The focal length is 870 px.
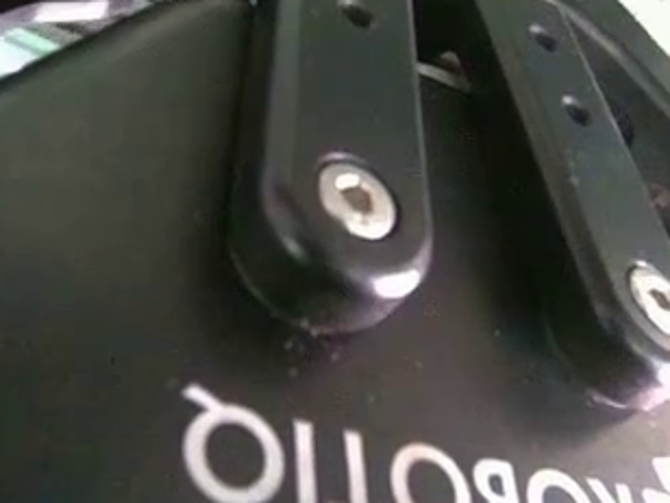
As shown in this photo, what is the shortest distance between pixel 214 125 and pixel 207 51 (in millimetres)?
10

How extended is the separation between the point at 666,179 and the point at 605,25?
0.025 metres

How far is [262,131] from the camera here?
0.075 metres

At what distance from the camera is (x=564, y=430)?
0.261ft

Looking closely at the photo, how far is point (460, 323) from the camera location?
0.266 ft

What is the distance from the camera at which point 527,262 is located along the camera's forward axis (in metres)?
0.091

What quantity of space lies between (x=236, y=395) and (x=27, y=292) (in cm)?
1.7

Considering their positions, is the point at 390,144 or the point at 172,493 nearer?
the point at 172,493

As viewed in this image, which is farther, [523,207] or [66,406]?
[523,207]

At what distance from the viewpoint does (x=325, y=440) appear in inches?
2.64

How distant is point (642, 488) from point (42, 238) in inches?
2.25

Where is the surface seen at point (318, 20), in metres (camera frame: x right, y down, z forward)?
(-0.002, -0.023, 0.087)

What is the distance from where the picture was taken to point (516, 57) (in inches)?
4.00

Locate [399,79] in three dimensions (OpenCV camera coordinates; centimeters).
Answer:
(0.7, -1.8, 8.8)

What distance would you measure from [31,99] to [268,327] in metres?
0.029

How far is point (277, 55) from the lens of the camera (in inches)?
3.21

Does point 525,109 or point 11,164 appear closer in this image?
point 11,164

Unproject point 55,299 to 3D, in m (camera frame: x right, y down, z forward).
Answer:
(-0.021, 0.003, 0.063)

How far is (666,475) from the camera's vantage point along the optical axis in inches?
3.24

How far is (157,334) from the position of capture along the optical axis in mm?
66

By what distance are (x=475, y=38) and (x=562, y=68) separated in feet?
0.037
